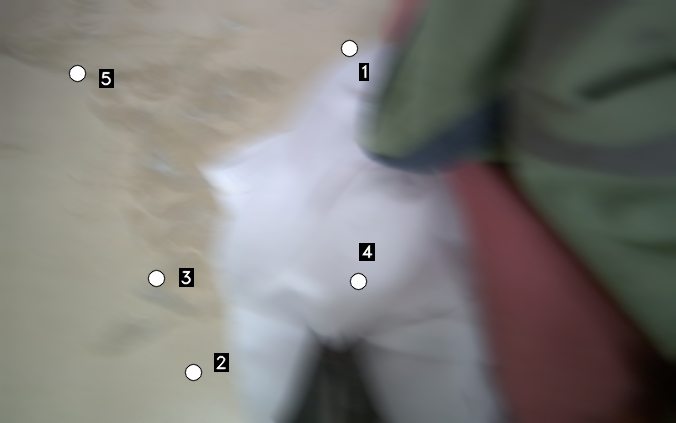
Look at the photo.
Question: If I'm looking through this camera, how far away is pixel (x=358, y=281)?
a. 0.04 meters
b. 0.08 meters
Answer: b

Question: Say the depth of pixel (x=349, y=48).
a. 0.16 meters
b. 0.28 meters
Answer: a

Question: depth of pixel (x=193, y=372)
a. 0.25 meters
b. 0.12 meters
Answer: b

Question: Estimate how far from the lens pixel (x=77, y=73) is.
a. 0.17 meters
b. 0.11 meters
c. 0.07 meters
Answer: a

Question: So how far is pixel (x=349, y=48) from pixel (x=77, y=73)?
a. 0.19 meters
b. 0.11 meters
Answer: a

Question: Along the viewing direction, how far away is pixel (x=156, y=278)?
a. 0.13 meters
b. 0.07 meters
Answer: a

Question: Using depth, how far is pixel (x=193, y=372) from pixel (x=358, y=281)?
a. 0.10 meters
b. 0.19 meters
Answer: a

